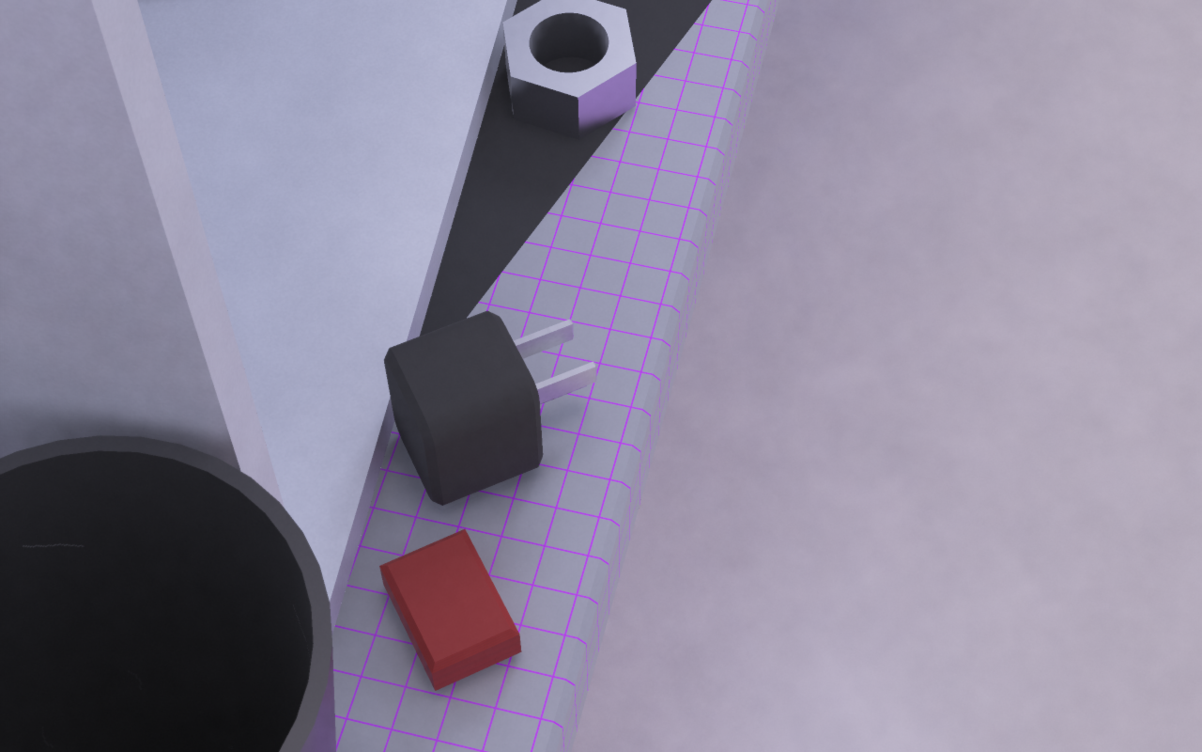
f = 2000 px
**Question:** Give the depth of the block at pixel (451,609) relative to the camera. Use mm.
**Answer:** 432 millimetres

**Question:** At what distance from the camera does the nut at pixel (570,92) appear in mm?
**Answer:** 503 millimetres

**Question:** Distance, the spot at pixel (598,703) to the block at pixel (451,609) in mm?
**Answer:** 939 millimetres

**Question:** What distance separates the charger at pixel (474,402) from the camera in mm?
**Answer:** 432 millimetres

